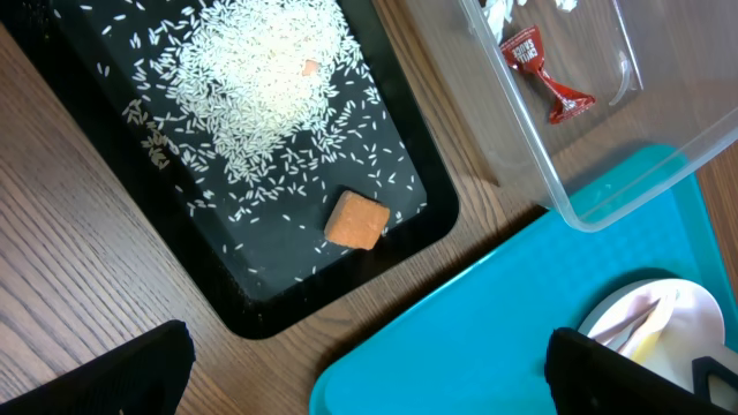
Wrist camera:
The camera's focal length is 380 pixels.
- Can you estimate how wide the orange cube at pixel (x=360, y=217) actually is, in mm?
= 39
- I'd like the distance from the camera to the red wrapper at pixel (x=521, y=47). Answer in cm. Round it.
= 28
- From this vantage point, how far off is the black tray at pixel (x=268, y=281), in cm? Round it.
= 29
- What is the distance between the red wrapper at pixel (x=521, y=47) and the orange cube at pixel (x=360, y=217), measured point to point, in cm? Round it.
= 18
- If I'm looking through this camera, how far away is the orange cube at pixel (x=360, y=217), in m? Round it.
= 0.27
